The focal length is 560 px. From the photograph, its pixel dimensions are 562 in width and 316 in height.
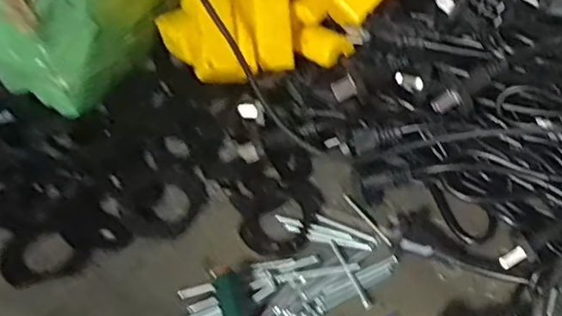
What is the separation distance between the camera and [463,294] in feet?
1.21

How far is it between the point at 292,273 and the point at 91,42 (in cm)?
23.6

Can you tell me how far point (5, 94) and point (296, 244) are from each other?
25.8 centimetres

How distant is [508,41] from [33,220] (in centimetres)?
37.4

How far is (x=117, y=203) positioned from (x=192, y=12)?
16.0 centimetres

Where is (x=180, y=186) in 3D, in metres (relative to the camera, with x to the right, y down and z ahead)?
(-0.071, 0.023, 0.459)

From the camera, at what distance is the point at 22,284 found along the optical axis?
1.399ft

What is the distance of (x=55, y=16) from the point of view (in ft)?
1.52

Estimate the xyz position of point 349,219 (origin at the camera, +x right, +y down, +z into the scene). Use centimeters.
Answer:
(5.3, 4.6, 42.2)

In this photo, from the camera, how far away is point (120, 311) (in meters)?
0.40

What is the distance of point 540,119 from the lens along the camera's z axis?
39.6 centimetres

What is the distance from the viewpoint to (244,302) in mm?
377

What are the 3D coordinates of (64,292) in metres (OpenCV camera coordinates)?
(-0.139, 0.092, 0.418)

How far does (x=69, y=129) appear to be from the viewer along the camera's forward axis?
48.7cm

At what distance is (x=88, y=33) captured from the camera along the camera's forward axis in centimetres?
47.8

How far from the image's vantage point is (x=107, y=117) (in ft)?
1.68
